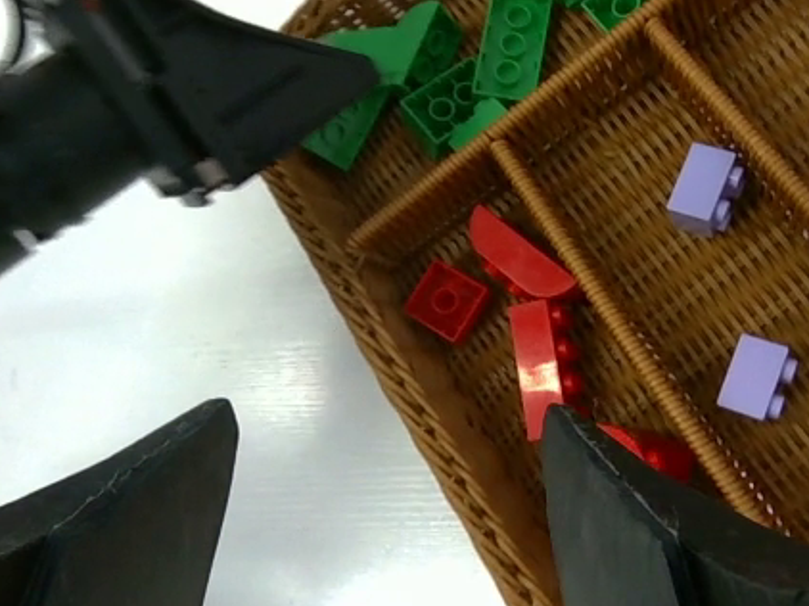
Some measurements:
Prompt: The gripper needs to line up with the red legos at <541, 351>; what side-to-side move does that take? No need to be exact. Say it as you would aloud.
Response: right: six centimetres

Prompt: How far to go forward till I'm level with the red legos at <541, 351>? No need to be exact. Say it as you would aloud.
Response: thirteen centimetres

